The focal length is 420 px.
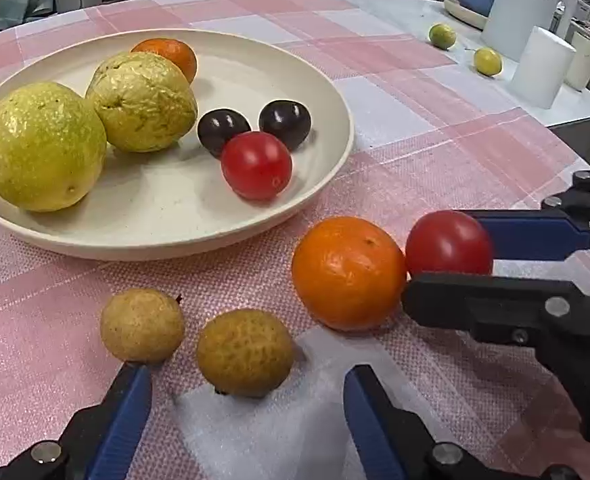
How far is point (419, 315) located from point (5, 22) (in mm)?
1639

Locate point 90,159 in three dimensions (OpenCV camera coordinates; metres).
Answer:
(-0.075, -0.031, 0.140)

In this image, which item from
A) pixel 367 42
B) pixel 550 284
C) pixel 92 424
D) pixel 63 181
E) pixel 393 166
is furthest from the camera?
pixel 367 42

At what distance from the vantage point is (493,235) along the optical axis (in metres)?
0.14

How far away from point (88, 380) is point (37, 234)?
0.167 feet

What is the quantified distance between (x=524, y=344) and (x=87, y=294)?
0.14m

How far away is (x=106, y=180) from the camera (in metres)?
0.17

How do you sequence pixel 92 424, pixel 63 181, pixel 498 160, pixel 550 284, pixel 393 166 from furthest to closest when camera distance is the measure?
1. pixel 498 160
2. pixel 393 166
3. pixel 63 181
4. pixel 550 284
5. pixel 92 424

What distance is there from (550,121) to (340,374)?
63.9 centimetres

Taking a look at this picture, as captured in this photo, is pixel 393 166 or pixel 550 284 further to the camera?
pixel 393 166

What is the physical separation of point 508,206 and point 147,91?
0.20 meters

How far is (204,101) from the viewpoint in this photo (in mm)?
229

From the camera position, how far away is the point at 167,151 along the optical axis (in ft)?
0.63

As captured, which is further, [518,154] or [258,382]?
[518,154]

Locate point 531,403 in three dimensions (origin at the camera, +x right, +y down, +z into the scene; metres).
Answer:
(0.097, 0.063, 0.138)

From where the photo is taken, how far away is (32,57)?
26.2 centimetres

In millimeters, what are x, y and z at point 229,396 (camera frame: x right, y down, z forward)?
(-20, 49, 123)

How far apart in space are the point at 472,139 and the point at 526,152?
2.02 inches

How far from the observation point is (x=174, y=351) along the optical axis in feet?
0.39

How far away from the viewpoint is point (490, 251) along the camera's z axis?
5.07 inches

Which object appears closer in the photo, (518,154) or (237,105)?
(237,105)

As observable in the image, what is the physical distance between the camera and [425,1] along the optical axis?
0.99 m

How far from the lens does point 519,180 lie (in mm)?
244
